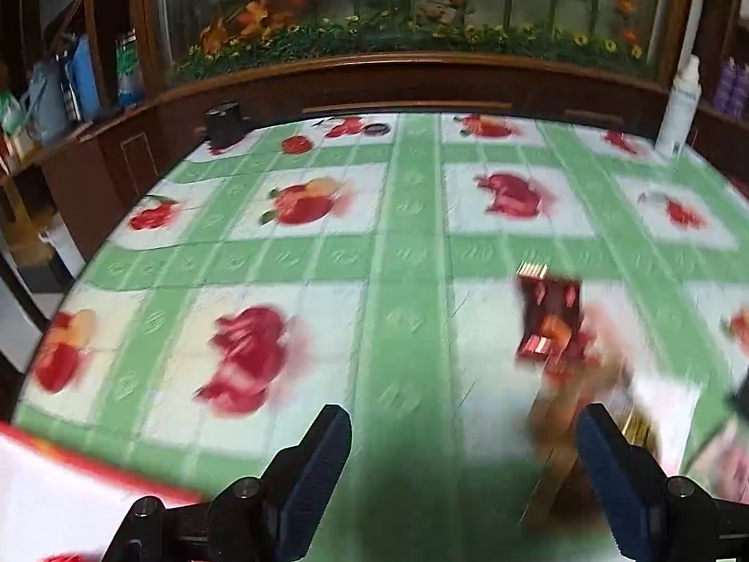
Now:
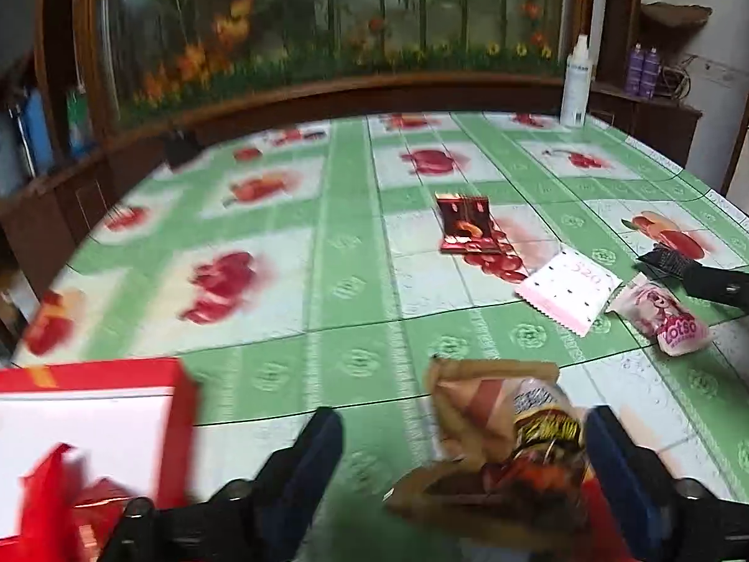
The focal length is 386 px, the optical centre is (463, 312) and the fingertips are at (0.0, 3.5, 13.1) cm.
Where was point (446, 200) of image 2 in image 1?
[530, 279]
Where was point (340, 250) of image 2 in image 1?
[394, 331]
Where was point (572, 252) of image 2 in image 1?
[665, 374]
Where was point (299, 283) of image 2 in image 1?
[341, 378]
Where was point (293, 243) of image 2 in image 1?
[337, 307]
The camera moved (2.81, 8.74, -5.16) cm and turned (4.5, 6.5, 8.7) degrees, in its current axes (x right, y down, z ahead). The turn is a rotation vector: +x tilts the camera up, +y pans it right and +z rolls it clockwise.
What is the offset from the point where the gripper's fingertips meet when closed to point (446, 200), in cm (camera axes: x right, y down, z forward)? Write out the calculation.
Same point in image 1: (530, 279)
Lens distortion: small
With the camera's turn undone = (530, 279) rotated by (-4.5, -6.5, -8.7) degrees = (482, 303)
Disparity in y = 303 - 200 = 103 px
Pixels from centre = 303 - 312 = -9 px
Depth = (focal length × move down - pixels from centre × move ahead) / disparity = (386 × 8.74 - (-9) × (-5.16)) / 103 = (3373.64 - 46.44) / 103 = 3327.2 / 103 = 32.3 cm
Right of the camera ≈ -1.5 cm
Down from the camera ≈ -9.6 cm
From the fingertips = (right, down, depth) - fingertips = (-1.5, -9.6, 32.3) - (0.0, 3.5, 13.1) = (-1.5, -13.1, 19.2) cm
Between the fingers? no
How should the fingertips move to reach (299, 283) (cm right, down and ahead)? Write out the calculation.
Same point in image 1: (341, 378)
Lens distortion: small
With the camera's turn undone = (341, 378) rotated by (-4.5, -6.5, -8.7) degrees = (303, 436)
Disparity in y = 436 - 283 = 153 px
Pixels from centre = 436 - 312 = 124 px
Depth = (focal length × move down - pixels from centre × move ahead) / disparity = (386 × 8.74 - 124 × (-5.16)) / 153 = (3373.64 - (-639.84)) / 153 = 4013.48 / 153 = 26.2 cm
Right of the camera ≈ -11.9 cm
Down from the camera ≈ -2.1 cm
From the fingertips = (right, down, depth) - fingertips = (-11.9, -2.1, 26.2) - (0.0, 3.5, 13.1) = (-11.9, -5.6, 13.1) cm
Between the fingers? no
